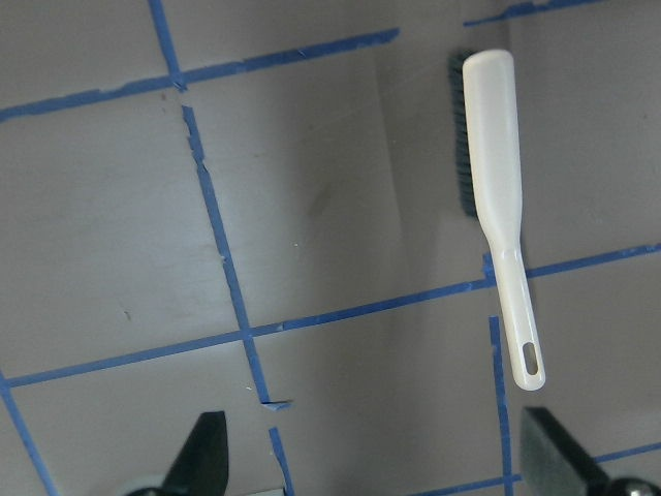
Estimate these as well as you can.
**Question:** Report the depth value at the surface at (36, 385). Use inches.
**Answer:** About 18.7 inches

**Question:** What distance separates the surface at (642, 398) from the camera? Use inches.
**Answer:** About 21.0 inches

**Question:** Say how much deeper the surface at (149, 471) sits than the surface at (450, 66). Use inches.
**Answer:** About 4.6 inches

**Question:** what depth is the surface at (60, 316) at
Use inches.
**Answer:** About 17.9 inches

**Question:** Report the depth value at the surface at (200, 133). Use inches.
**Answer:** About 16.0 inches

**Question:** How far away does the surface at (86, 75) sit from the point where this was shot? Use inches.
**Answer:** About 15.1 inches

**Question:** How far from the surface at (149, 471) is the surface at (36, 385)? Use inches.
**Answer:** About 5.8 inches

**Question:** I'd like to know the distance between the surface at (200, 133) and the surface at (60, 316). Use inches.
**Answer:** About 8.7 inches

